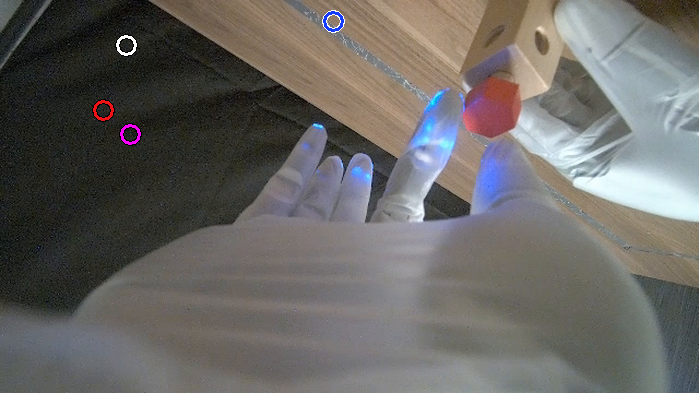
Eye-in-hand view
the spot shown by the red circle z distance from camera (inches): 18.3
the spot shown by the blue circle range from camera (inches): 12.0
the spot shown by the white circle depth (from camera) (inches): 18.4
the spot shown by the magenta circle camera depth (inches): 18.8
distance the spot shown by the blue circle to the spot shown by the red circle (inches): 19.0
